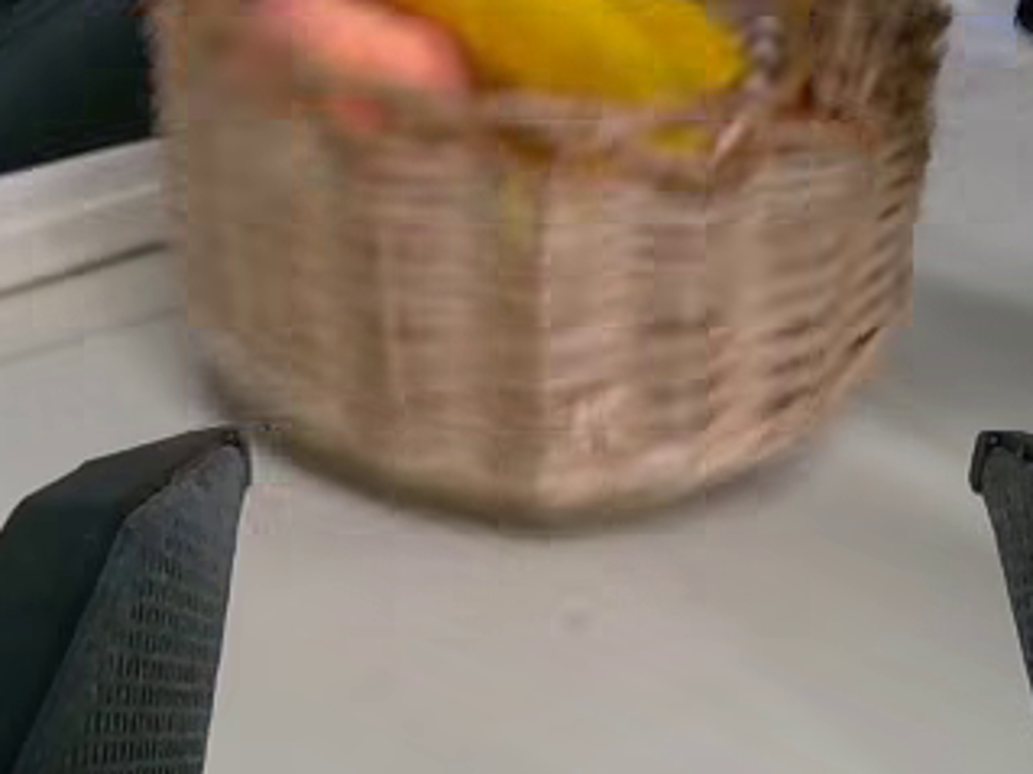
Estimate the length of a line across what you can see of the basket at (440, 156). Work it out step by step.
Physical size ≈ 17.3 cm
Endpoints: (166, 119), (914, 220)
Size in the image = sqrt((914 - 166)^2 + (220 - 119)^2) = 755 px
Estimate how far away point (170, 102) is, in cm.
28.9
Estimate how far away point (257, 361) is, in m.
0.297
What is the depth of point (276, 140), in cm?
25.9
